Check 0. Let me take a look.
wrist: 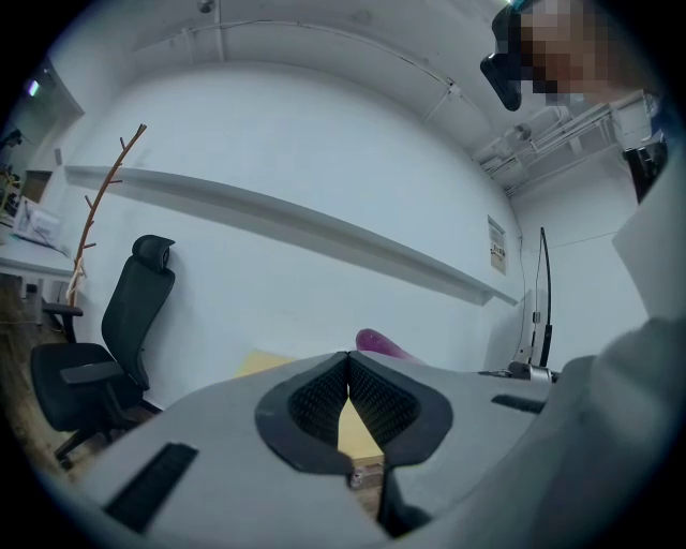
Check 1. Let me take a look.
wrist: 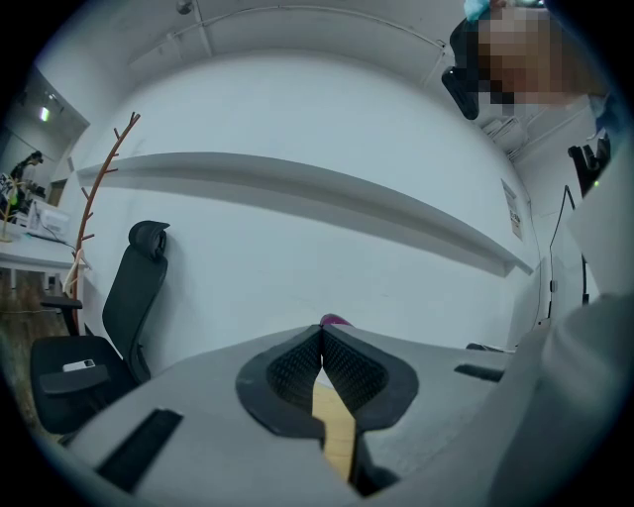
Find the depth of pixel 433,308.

69.7 centimetres

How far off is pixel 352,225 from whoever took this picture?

70.8 centimetres

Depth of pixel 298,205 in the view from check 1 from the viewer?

69.3 centimetres

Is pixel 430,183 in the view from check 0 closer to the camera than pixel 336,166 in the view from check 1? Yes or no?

No

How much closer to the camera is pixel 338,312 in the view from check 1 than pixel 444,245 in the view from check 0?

39.7 centimetres

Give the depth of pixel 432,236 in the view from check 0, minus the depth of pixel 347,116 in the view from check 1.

39.0 centimetres

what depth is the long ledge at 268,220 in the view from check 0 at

87.8 centimetres

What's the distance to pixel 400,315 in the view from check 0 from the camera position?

105.1 centimetres

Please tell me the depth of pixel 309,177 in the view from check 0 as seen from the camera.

80.7 centimetres

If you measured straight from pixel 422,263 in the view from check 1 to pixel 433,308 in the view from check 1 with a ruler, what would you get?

27.0 centimetres

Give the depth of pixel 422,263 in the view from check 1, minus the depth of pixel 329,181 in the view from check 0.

-11.4 centimetres

